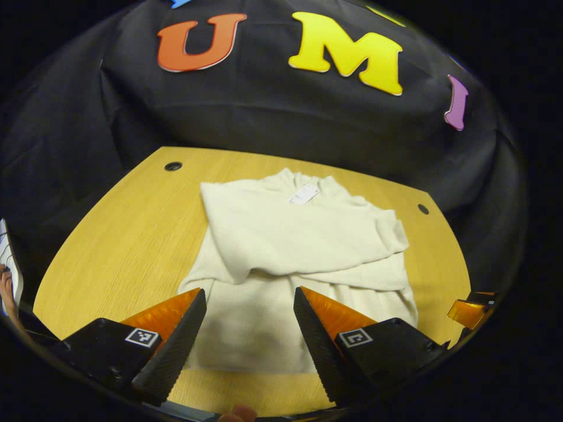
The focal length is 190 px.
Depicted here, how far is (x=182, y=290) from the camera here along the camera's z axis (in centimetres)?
21.0

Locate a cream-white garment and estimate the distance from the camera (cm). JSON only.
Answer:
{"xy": [291, 252], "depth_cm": 28.6}

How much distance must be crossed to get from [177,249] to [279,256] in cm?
16.7

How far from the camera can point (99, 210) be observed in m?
0.283

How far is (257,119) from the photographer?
18.34 inches

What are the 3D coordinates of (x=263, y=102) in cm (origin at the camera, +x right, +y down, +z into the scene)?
(-3.9, -33.4, 43.1)

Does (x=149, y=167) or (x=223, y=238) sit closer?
(x=223, y=238)

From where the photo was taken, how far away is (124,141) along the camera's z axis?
18.69 inches

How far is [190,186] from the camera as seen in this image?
1.286ft

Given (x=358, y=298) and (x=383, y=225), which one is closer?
(x=358, y=298)

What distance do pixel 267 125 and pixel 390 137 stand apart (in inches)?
14.72

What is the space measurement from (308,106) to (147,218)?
1.631ft

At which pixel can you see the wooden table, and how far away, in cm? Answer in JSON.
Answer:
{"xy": [133, 234], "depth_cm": 26.2}

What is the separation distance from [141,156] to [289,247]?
65.6 cm

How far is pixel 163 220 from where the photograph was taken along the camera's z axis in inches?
12.02

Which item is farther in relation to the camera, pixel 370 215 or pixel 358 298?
pixel 370 215

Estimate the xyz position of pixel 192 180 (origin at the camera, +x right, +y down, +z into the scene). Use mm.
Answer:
(-213, -86, 409)

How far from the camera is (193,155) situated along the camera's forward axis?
19.76 inches

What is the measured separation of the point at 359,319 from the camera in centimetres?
8.8
